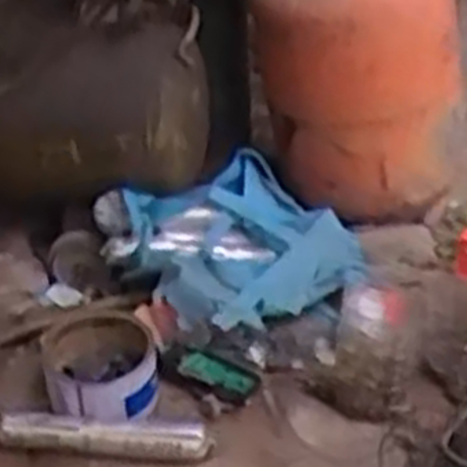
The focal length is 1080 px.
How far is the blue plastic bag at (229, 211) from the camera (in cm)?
175.0
